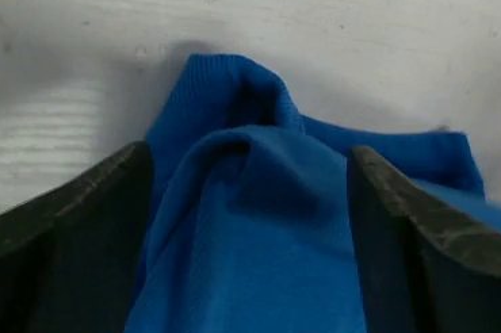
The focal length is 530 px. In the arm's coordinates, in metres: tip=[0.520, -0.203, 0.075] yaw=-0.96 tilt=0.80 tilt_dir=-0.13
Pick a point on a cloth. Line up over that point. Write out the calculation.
Cloth: at (244, 325)
Where the gripper would land: (171, 106)
Gap right in the picture ≈ 0.012 m
Gap up in the picture ≈ -0.083 m
Picture right, in the arm's axes = (cos(yaw), sin(yaw)) = (cos(-0.96), sin(-0.96)) = (0.574, -0.819)
Picture up, in the arm's axes = (-sin(yaw), cos(yaw)) = (0.819, 0.574)
Move = gap right × picture right + gap up × picture up = 0.012 × (0.574, -0.819) + (-0.083) × (0.819, 0.574) = (-0.061, -0.057) m
New position = tip + move = (0.520, -0.203) + (-0.061, -0.057) = (0.459, -0.260) m
Distance to move = √((-0.061)² + (-0.057)²) = 0.083 m
Lined up before the move (within 0.02 m)? 0.083 ≥ 0.02, so no
